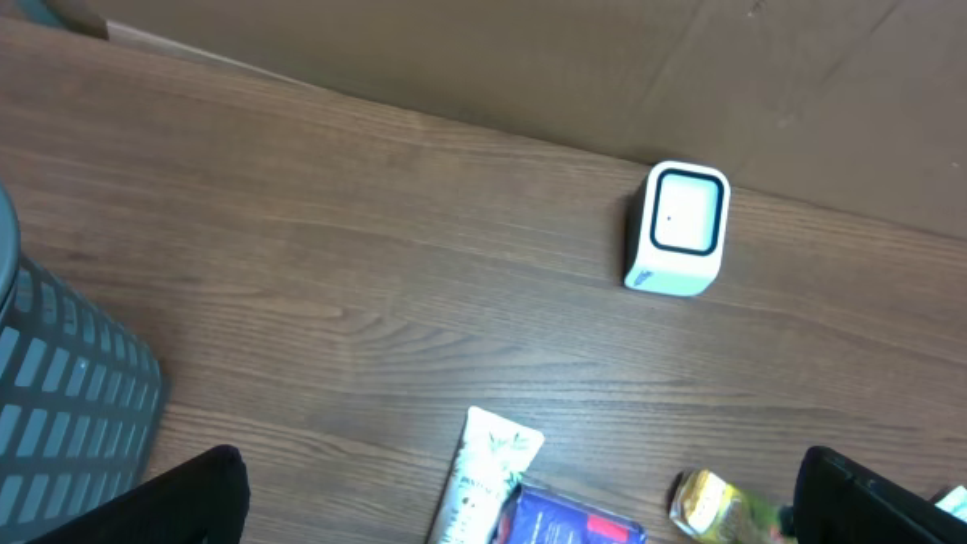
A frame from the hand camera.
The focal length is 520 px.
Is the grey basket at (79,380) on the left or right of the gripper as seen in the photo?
left
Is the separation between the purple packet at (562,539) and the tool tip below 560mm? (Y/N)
Y
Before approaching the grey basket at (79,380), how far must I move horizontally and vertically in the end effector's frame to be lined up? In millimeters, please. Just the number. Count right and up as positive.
-279, -128
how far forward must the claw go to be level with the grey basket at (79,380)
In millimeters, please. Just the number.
202
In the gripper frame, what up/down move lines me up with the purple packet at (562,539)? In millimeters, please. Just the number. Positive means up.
-309
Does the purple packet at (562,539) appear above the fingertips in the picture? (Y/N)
N
